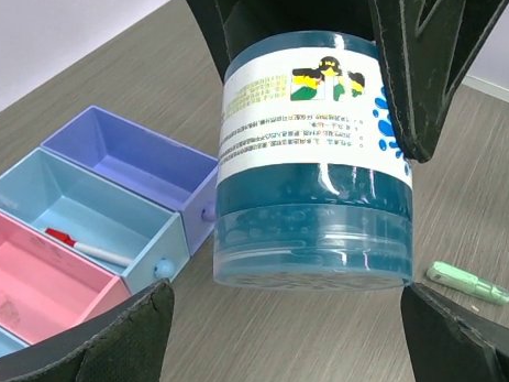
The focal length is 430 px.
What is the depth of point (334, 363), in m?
0.395
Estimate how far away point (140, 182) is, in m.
0.490
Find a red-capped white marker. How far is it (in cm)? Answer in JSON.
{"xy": [115, 259], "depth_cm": 42.2}
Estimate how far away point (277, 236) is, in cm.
11.6
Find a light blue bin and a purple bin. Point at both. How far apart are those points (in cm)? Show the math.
Light blue bin: pixel (44, 191), depth ~ 44.0 cm
Purple bin: pixel (152, 165), depth ~ 47.8 cm
Offset across the image ~ 10.4 cm
Depth offset = 47.8 - 44.0 = 3.8 cm
Distance = sqrt(offset across the image**2 + depth offset**2) = sqrt(10.4**2 + 3.8**2) = 11.1 cm
